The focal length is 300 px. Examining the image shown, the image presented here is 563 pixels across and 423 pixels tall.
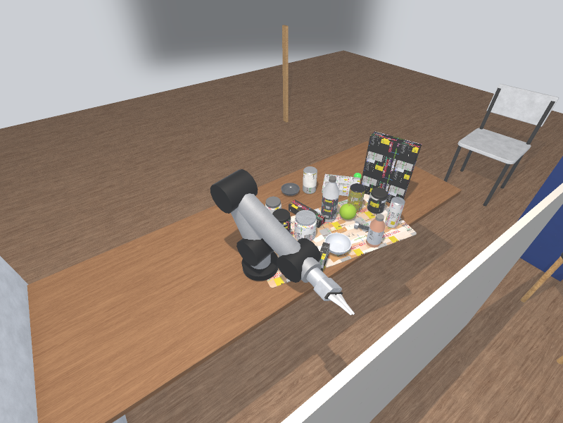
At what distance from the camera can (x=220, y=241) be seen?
1243 mm

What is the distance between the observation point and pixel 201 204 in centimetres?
270.3

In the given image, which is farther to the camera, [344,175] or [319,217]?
[344,175]

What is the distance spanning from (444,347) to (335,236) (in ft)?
3.595

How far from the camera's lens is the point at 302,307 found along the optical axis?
1.918 metres

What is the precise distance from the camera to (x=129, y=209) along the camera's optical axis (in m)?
2.661

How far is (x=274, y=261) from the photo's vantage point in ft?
3.655

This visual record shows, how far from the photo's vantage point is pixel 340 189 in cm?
143.9

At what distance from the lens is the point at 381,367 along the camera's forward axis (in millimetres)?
694

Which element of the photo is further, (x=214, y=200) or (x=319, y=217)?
(x=319, y=217)

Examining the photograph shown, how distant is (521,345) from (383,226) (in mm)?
1344

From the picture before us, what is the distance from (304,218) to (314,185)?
0.311 m

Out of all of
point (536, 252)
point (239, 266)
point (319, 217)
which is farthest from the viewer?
point (536, 252)

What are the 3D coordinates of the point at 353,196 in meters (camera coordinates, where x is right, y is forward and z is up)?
(0.314, 1.300, 0.066)

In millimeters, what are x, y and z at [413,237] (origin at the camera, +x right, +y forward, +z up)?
(1041, 2358, -203)

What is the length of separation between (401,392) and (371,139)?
50.87 inches

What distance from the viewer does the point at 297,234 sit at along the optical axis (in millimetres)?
1216
